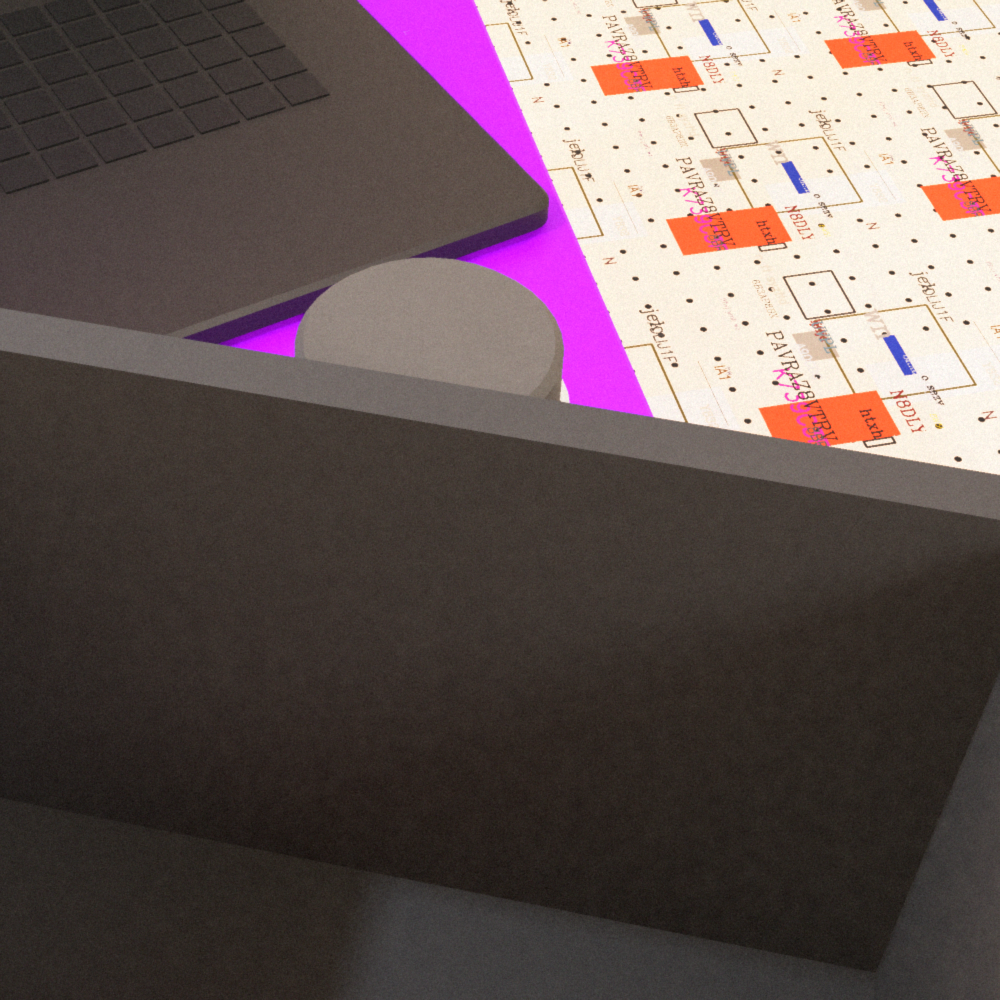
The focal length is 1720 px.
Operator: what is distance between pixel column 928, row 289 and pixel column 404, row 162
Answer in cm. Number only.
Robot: 104.5
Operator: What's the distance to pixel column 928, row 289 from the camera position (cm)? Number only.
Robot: 158.9
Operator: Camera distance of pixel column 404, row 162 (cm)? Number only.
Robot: 63.9
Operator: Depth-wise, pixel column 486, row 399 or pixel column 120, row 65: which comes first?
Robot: pixel column 486, row 399
